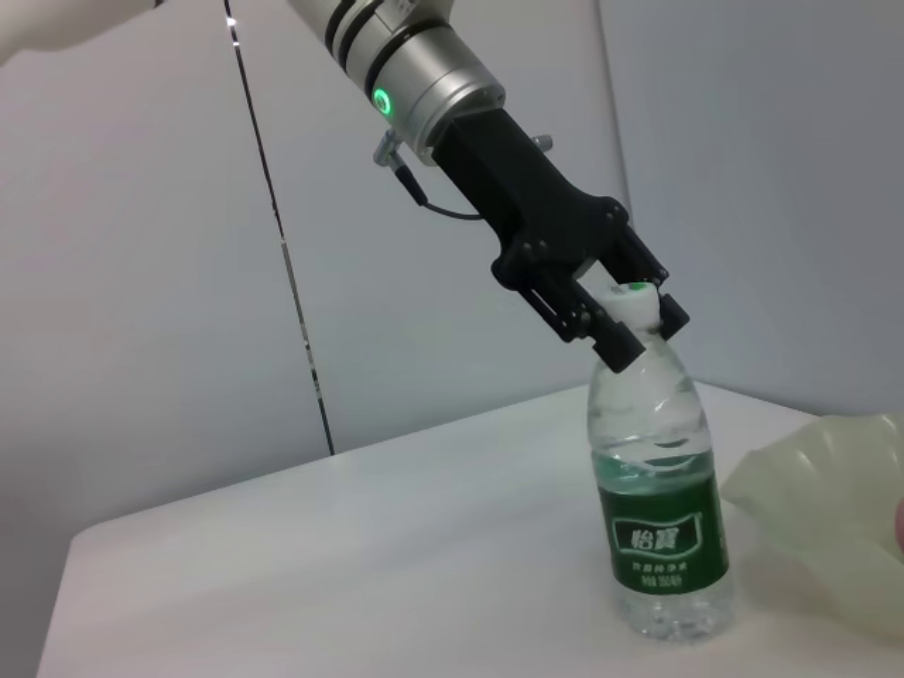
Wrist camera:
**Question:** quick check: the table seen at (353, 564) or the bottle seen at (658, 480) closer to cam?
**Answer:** Looks like the bottle.

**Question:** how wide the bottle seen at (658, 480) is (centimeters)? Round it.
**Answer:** The bottle seen at (658, 480): about 6 centimeters.

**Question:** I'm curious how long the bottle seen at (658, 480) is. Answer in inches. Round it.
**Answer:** I'd guess 7 inches.

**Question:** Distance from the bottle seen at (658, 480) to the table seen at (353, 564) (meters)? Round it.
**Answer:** Somewhere around 0.26 meters.

